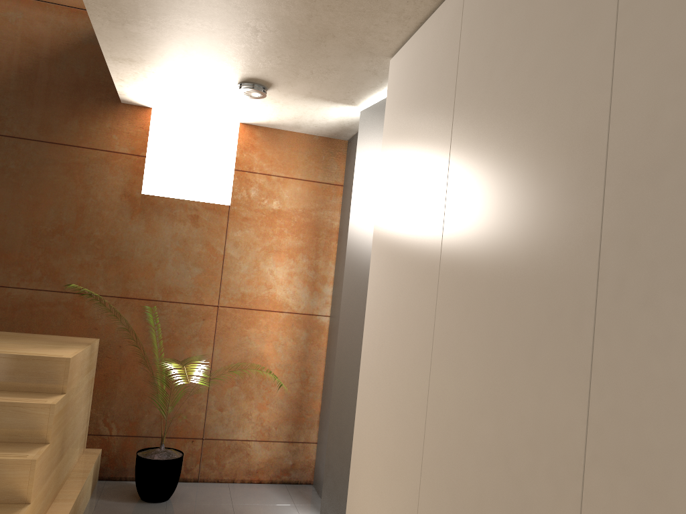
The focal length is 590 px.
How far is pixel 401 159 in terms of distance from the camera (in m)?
2.50

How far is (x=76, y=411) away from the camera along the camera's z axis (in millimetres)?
3359

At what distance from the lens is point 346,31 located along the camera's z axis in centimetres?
260

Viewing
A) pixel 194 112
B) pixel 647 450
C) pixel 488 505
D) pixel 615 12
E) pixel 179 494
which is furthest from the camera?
pixel 194 112

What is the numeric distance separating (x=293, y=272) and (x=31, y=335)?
5.71 ft

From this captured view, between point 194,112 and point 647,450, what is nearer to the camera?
point 647,450

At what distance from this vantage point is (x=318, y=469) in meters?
4.15

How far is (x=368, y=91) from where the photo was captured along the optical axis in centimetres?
333

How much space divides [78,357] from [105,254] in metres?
0.96

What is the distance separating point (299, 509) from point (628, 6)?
3419 mm

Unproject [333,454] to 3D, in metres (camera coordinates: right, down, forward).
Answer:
(-0.05, 1.12, 3.38)

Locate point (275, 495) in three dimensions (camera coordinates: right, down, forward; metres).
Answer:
(-0.45, 1.60, 3.97)

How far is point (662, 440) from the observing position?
1.01m

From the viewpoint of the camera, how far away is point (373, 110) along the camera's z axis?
3.44m

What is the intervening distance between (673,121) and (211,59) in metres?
2.52

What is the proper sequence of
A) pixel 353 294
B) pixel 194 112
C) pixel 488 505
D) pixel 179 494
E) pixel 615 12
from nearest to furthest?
pixel 615 12 < pixel 488 505 < pixel 353 294 < pixel 179 494 < pixel 194 112

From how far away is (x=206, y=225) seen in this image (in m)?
4.15

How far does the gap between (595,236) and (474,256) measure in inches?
21.1

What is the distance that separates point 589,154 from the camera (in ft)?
4.23

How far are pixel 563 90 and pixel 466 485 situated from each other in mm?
1072

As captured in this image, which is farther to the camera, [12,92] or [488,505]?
[12,92]

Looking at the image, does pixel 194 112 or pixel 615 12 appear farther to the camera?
pixel 194 112

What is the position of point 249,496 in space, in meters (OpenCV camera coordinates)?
(-0.61, 1.58, 3.90)
